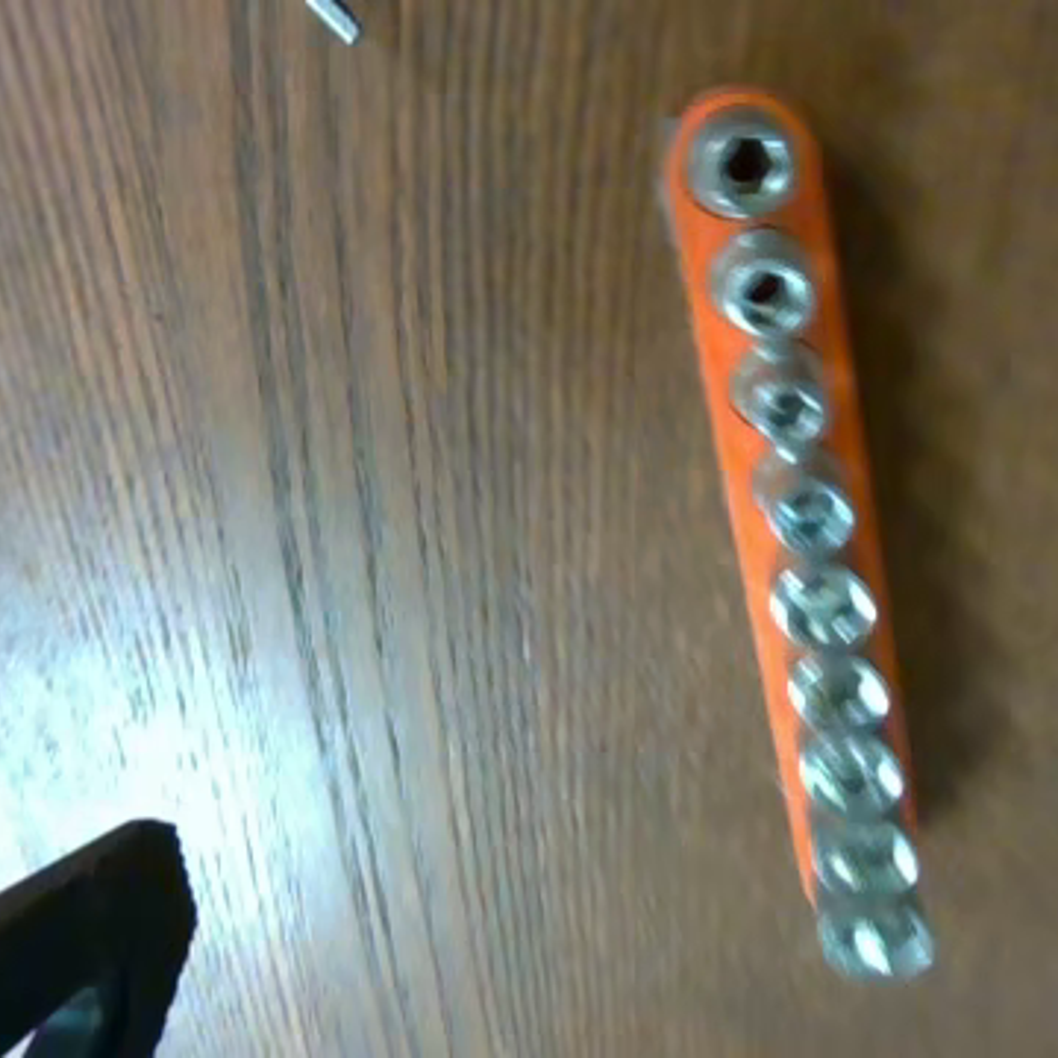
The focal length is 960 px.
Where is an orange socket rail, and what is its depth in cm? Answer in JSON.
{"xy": [742, 180], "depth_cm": 10.0}
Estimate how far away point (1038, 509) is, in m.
0.131
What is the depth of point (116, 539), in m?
0.135
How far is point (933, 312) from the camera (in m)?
0.119
